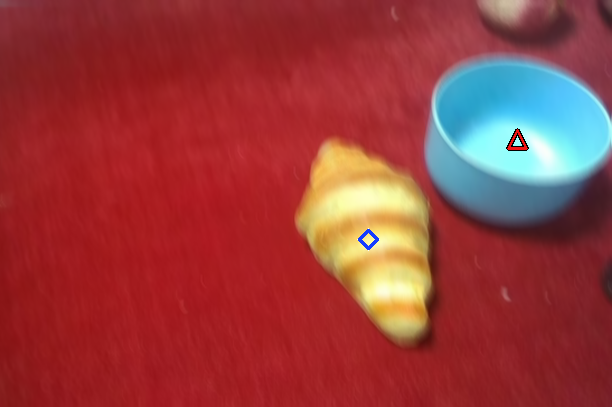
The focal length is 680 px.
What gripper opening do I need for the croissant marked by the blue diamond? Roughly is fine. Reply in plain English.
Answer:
To grasp the croissant marked by the blue diamond, the gripper must open about 7 centimetres.
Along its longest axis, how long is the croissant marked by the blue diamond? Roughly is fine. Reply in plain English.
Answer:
Based on the photo, the length of the croissant marked by the blue diamond is estimated at 11 centimetres.
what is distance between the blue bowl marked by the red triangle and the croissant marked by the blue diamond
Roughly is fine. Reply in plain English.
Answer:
The croissant marked by the blue diamond lies at a distance from the blue bowl marked by the red triangle of about 16 centimetres.
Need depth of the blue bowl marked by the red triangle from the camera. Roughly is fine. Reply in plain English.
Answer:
The blue bowl marked by the red triangle lies at roughly 46 centimetres from the camera.
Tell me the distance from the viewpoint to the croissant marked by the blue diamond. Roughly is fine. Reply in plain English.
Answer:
Relative to the camera, the croissant marked by the blue diamond sits at a depth of 38 centimetres.
